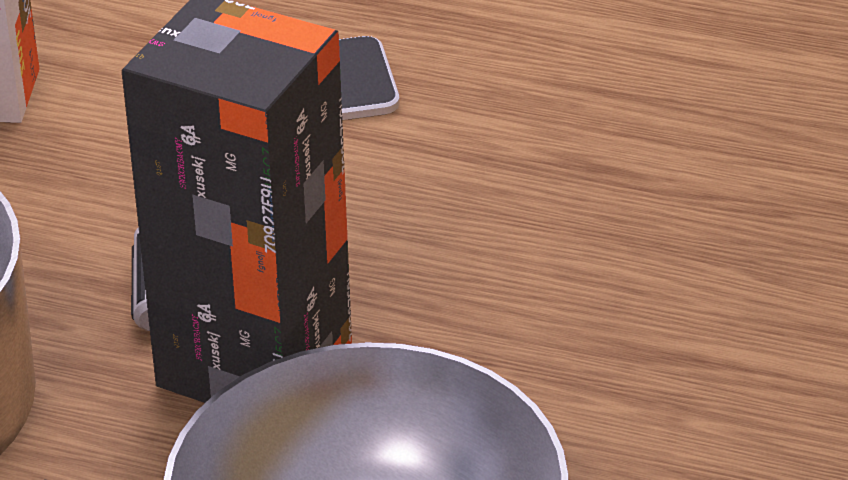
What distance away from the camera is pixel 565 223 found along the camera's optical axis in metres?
1.438

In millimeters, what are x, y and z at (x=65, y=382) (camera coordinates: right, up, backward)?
(-183, -73, -1346)

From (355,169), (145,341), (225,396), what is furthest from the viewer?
(355,169)

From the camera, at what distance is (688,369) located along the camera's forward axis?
4.417ft

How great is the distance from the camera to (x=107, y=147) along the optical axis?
149.6 centimetres

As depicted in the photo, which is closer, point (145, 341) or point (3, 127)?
point (145, 341)

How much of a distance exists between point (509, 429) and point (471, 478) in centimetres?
3.1

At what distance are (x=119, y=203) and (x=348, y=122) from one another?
144mm

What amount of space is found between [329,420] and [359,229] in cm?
17.8

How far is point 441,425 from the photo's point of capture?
1281 mm

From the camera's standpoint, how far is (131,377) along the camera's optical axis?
134.8 cm

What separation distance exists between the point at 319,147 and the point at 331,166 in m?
0.022

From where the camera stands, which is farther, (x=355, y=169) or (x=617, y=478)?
(x=355, y=169)

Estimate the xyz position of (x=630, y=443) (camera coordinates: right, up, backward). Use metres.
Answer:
(0.102, -0.101, -1.305)

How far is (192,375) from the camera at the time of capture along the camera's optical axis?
1323 millimetres

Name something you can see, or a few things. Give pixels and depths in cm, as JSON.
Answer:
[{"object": "box", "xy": [238, 192], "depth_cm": 122.7}]

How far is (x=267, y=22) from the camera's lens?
1.240 metres

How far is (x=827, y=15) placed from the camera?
5.201 ft
